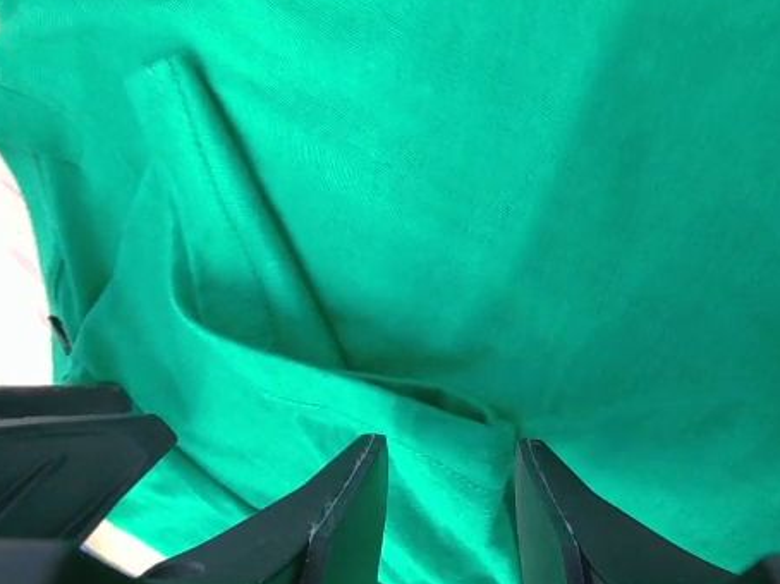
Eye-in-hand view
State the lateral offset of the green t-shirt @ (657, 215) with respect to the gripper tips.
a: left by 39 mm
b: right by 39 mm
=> b
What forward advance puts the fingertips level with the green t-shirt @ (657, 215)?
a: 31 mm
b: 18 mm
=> b
